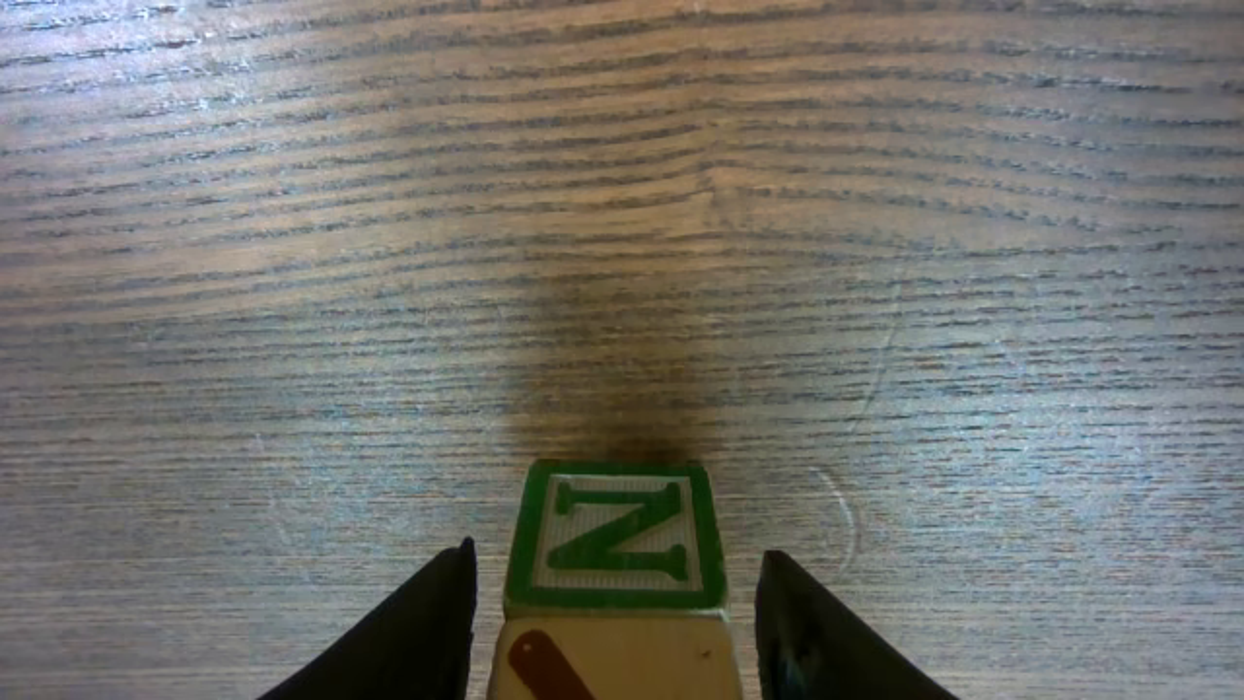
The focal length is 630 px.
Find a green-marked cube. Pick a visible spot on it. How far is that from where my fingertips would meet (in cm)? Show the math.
Where the fingertips would meet: pixel (614, 580), depth: about 9.5 cm
Green-marked cube: pixel (615, 555), depth: about 8.3 cm
Ahead = object depth - fingertip depth = 8.3 - 9.5 = -1.2 cm
Right of the fingertips: about 0.0 cm
Down from the fingertips: about -0.8 cm
Distance = sqrt(ahead^2 + right^2 + down^2) = sqrt((-1.2)^2 + 0.0^2 + (-0.8)^2) = 1.4 cm
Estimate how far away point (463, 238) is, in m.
0.088
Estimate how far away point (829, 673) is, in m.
0.064
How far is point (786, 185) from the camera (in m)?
0.083
